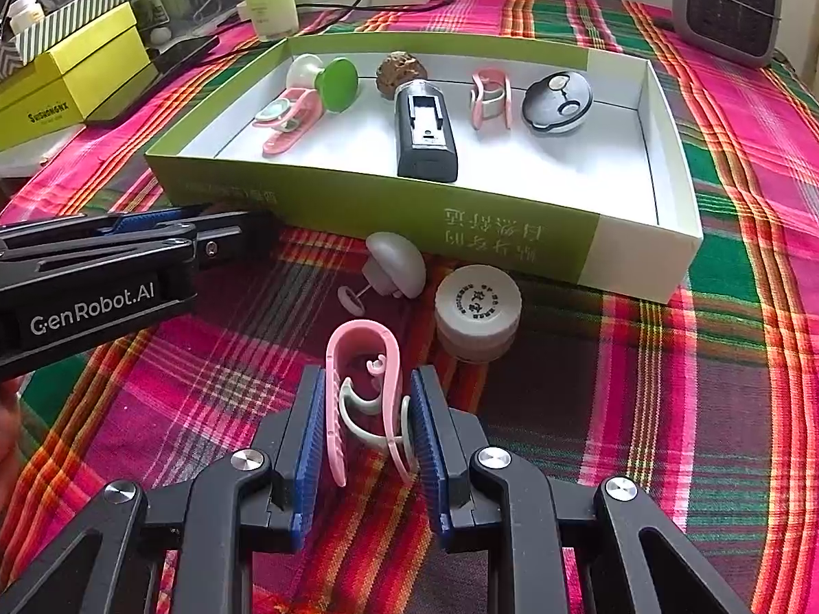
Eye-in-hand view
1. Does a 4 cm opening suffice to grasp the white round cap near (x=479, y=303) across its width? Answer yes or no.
Yes
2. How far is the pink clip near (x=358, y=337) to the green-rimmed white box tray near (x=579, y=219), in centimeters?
I get 7.7 cm.
